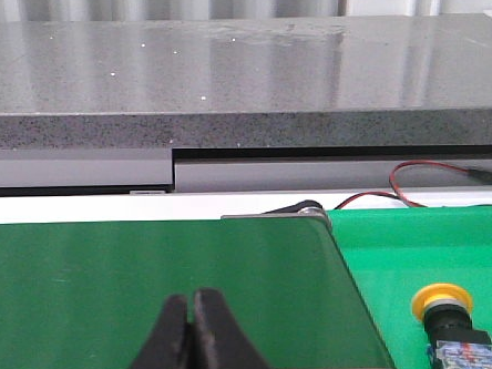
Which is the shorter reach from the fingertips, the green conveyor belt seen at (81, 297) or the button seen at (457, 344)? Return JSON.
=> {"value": "green conveyor belt"}
